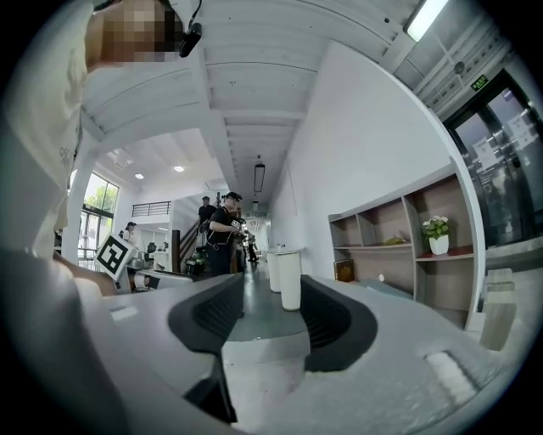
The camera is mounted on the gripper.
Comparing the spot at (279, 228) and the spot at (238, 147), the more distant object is the spot at (279, 228).
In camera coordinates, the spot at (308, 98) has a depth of 1.26 m.
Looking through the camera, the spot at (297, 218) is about 2.10 m away.
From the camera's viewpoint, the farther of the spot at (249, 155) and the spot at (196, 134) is the spot at (196, 134).
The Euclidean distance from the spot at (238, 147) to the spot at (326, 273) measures 2.32 m.
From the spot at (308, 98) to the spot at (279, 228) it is 2.85 m.
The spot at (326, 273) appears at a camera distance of 1.29 m.
